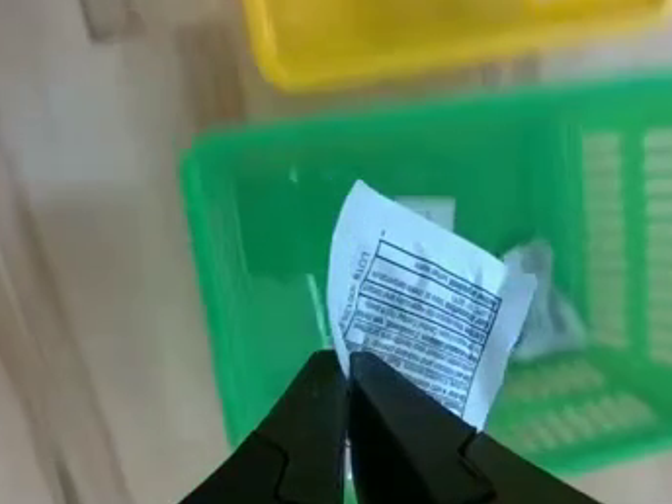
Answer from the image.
Query: Estimate how far from the lens the green tray @ x=260, y=223 is.
(A) 0.444 meters
(B) 0.212 meters
(C) 0.101 meters
Result: B
Query: Next, the distance between the green tray @ x=260, y=223 and the spot at x=622, y=335.
(A) 0.134 meters
(B) 0.035 meters
(C) 0.068 meters
(D) 0.018 meters
Result: A
Query: What distance separates the spot at x=249, y=213 from the camera?
(A) 0.211 meters
(B) 0.993 meters
(C) 0.457 meters
Result: A
Query: Pick the nearer of the spot at x=100, y=90 and the spot at x=528, y=198.
(A) the spot at x=528, y=198
(B) the spot at x=100, y=90
Result: B
